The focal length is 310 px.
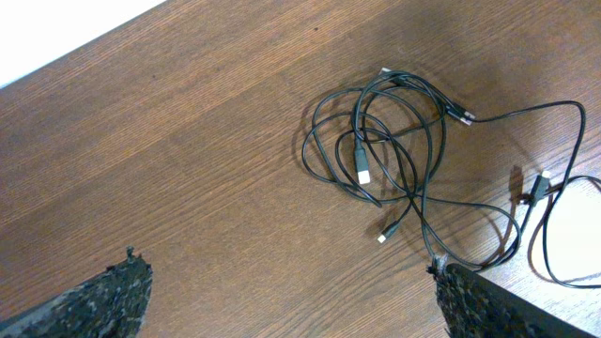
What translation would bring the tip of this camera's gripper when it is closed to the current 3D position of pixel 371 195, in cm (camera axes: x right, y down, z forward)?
(7.9, -0.5, 24.4)

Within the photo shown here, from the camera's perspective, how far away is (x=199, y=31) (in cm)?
36.1

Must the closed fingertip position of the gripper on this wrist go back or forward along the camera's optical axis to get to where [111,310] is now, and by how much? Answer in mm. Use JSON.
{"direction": "back", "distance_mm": 20}

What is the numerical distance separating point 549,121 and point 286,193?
0.316m

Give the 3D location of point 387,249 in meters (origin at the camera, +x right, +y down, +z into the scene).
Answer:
(0.095, 0.088, 0.335)

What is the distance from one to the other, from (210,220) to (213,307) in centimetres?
9.4

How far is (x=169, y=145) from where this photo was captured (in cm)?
34.7

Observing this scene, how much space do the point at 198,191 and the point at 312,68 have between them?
19.2cm

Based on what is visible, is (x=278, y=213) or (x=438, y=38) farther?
(x=438, y=38)

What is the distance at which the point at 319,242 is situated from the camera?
1.101 feet

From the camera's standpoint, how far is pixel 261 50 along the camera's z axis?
359 millimetres

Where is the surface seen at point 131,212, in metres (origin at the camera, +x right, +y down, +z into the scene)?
(-0.189, 0.048, 0.339)

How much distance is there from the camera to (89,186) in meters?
0.342

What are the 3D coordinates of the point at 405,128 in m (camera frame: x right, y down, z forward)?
(0.119, -0.047, 0.350)

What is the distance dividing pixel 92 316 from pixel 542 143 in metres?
0.433

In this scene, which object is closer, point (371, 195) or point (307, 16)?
point (371, 195)

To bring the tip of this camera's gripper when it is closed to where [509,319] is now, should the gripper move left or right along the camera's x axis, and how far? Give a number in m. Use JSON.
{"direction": "right", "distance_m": 0.048}

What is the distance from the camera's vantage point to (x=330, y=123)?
13.78 inches

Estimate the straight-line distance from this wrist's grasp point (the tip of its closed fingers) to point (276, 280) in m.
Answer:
0.253

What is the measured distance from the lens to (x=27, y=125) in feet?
1.144

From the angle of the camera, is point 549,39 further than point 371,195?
Yes

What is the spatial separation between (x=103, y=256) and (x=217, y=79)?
23.6 centimetres

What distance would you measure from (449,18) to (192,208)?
14.78 inches

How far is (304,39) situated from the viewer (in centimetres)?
36.0

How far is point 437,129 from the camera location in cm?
34.9
